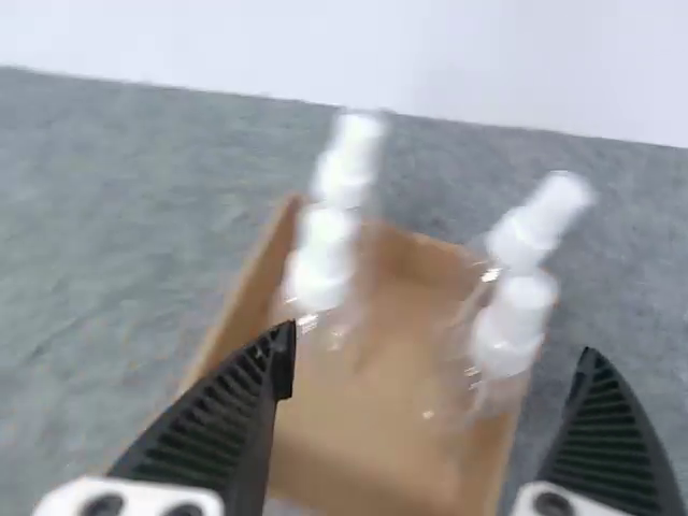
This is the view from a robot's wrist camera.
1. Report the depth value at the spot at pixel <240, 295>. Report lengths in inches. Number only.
12.7
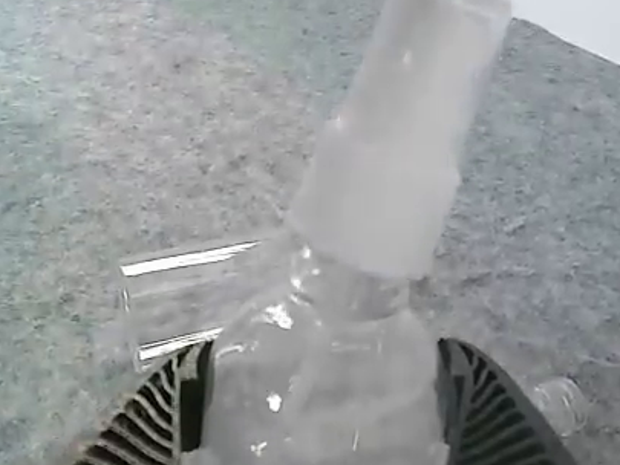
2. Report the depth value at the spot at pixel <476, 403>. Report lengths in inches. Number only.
4.3
